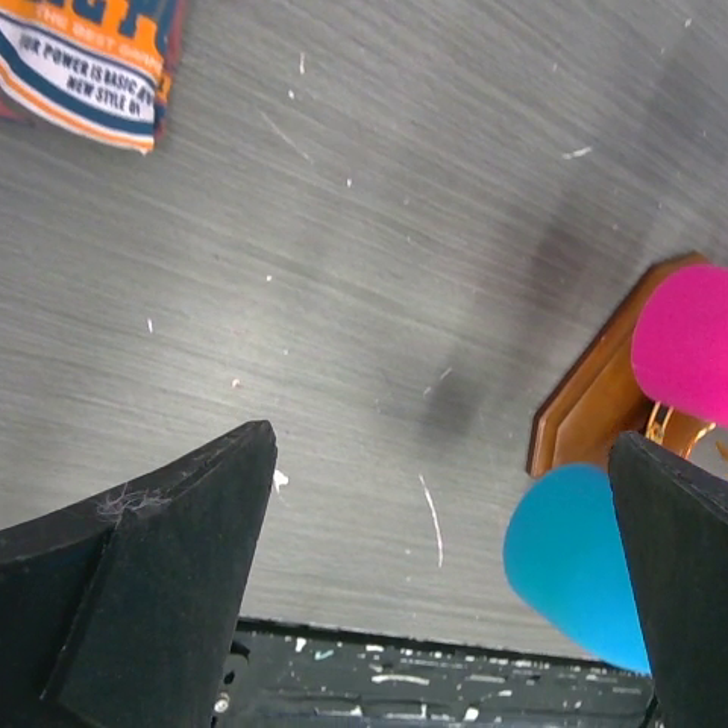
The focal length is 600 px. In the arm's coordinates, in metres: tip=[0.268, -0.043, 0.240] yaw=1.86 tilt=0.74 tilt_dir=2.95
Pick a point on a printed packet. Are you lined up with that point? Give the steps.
Printed packet: at (87, 67)
Spot straight below the gripper: (294, 310)
Error right in the image ≈ -0.092 m
Error up in the image ≈ 0.120 m
Image right, in the arm's axes = (cos(yaw), sin(yaw)) = (cos(1.86), sin(1.86)) = (-0.285, 0.958)
Image up, in the arm's axes = (-sin(yaw), cos(yaw)) = (-0.958, -0.285)
Move = error right × image right + error up × image up = -0.092 × (-0.285, 0.958) + 0.120 × (-0.958, -0.285) = (-0.089, -0.122) m
Target = tip + move = (0.268, -0.043) + (-0.089, -0.122) = (0.179, -0.165) m
Length of the move = √((-0.089)² + (-0.122)²) = 0.151 m
Lined up (within 0.02 m)? 0.151 ≥ 0.02, so no
